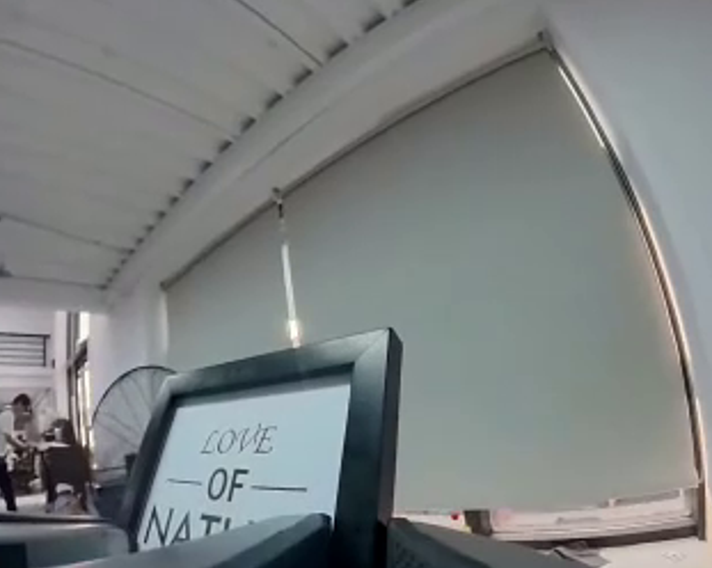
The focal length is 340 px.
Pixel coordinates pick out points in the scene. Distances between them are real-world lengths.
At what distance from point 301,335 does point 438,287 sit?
3.211 ft

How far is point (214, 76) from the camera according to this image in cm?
202.0

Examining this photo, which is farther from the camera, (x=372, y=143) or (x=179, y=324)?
(x=179, y=324)

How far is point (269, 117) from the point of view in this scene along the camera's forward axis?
7.709 ft

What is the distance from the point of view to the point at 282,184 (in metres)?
2.58

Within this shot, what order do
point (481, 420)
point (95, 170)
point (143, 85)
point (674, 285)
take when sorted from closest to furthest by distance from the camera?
point (674, 285) → point (481, 420) → point (143, 85) → point (95, 170)

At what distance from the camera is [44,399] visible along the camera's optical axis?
492.7 centimetres

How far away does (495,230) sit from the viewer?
5.360ft

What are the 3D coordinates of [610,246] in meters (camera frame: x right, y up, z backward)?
(1.081, 0.192, -1.316)

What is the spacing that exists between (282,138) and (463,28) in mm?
1284

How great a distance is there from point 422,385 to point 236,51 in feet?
7.23

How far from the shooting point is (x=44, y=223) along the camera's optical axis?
2.64 metres

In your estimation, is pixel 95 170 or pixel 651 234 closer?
pixel 651 234

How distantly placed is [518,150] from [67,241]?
13.032 ft

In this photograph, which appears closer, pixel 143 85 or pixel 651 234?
pixel 651 234

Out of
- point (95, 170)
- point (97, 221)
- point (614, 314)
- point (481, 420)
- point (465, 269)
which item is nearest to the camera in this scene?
point (614, 314)

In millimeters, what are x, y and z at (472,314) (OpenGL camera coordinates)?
(561, -140, -1622)

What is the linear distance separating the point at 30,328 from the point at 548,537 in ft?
26.74

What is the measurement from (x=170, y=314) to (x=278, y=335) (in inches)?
70.60

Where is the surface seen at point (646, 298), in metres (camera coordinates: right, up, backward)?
(1.187, -0.022, -1.191)

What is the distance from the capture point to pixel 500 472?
1376 mm

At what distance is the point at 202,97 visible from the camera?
2133mm

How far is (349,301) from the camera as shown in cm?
207.1
